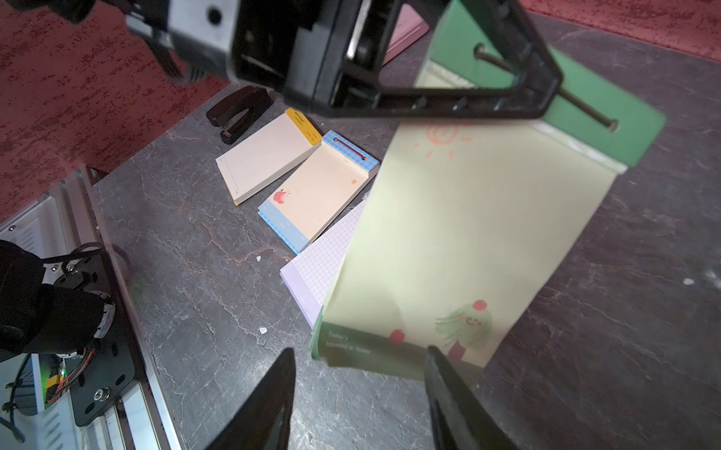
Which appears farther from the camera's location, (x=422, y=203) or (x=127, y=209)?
(x=127, y=209)

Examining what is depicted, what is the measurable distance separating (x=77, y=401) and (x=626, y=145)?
0.48 metres

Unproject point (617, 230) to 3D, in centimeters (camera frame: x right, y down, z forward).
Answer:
(26.0, 0.9, 25.0)

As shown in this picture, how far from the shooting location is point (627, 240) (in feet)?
0.80

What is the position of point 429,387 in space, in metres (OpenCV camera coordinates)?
(0.026, 0.056, 0.090)

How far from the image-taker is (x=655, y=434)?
0.19m

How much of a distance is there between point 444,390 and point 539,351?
208 millimetres

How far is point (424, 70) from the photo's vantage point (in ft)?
0.30

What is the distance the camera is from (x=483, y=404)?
0.21 meters

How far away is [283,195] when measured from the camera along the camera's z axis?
1.104 ft

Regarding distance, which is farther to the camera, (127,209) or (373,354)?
(127,209)

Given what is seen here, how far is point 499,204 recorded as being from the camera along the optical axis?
0.345 feet

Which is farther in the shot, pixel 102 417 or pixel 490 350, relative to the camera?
pixel 102 417

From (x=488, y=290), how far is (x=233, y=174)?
1.163 ft

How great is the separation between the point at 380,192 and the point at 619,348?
26.1 centimetres

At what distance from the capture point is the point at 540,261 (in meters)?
0.11

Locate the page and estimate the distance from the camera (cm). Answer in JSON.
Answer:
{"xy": [468, 233], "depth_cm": 10.9}

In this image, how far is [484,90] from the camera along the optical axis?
8.5 cm
